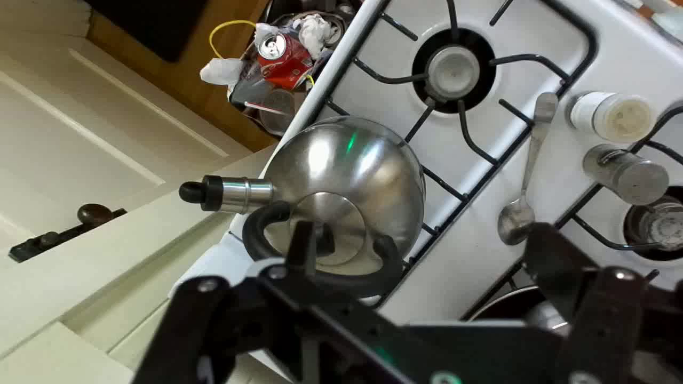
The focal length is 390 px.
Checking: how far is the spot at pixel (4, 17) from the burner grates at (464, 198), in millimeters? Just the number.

1497

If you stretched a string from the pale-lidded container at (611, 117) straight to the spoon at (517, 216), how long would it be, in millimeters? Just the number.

156

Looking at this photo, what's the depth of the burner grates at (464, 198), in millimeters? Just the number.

518

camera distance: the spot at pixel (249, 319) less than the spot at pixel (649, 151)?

yep

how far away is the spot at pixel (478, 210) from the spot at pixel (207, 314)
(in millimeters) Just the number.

464

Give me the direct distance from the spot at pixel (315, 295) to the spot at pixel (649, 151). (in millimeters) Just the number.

512

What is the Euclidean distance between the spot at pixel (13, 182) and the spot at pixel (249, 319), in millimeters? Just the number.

915

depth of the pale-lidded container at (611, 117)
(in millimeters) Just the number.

384

